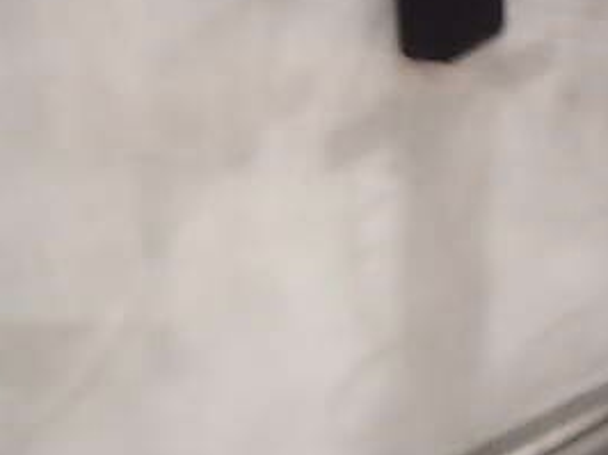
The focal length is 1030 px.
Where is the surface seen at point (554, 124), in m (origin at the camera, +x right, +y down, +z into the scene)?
(0.151, -0.061, 0.642)

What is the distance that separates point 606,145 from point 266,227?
12.00 inches

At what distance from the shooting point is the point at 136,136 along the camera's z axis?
418 mm

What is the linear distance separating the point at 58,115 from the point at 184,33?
65mm

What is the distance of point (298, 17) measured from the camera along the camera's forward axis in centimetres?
46.4

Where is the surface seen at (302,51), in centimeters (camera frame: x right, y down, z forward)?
(-0.1, -7.8, 47.2)

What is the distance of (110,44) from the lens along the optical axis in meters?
0.399

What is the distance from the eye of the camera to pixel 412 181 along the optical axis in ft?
1.827

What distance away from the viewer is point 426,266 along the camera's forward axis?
58.9cm

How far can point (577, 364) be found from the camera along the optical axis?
767 mm

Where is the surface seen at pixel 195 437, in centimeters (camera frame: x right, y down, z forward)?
(-5.2, 10.1, 49.1)

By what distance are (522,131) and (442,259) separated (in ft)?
0.297

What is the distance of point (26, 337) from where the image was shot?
40.5 cm

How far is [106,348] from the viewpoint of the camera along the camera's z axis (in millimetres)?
436

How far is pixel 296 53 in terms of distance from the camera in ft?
1.538
